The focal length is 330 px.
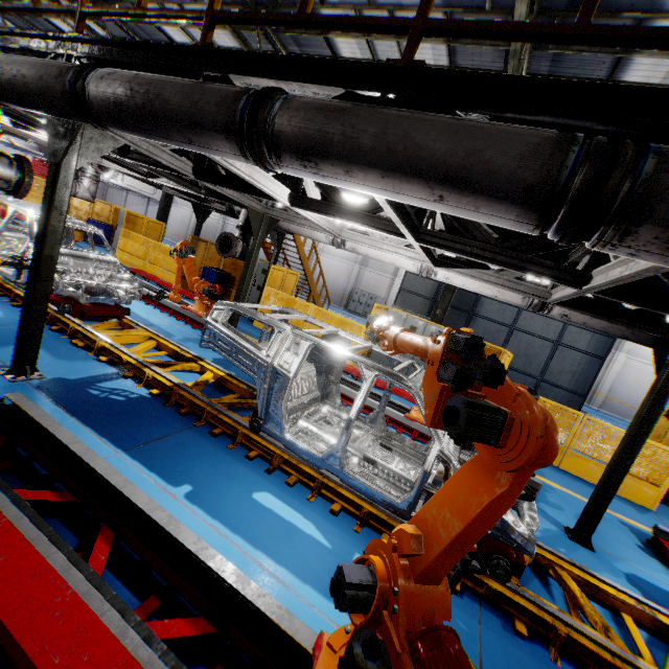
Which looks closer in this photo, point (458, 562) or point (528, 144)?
point (528, 144)

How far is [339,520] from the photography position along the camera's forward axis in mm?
3930

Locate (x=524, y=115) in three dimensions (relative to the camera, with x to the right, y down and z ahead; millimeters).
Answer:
(1203, -1389, 2121)

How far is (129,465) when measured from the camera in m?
3.63

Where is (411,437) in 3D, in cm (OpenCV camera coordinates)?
(160, 214, 696)

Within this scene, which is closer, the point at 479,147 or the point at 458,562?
the point at 479,147

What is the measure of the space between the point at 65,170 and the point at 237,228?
4212 mm

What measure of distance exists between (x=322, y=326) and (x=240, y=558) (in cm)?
338

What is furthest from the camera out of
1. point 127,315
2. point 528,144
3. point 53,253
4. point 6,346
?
point 127,315

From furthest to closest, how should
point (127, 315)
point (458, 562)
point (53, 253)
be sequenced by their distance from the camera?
point (127, 315)
point (53, 253)
point (458, 562)

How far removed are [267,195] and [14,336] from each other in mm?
4722

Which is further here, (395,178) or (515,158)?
(395,178)

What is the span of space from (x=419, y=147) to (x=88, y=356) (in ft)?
20.2

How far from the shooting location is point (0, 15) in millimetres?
15484

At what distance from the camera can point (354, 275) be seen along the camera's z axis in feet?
96.6

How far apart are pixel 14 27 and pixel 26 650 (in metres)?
28.5

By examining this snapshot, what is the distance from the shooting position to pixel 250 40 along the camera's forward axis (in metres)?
11.5

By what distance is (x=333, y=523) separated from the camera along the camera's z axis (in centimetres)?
385

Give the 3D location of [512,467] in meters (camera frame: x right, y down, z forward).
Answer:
(0.80, 0.60, 1.50)

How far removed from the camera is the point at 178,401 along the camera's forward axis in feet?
17.2

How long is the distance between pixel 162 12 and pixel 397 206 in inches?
116

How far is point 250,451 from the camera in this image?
464 centimetres

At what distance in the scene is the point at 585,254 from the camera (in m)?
4.39
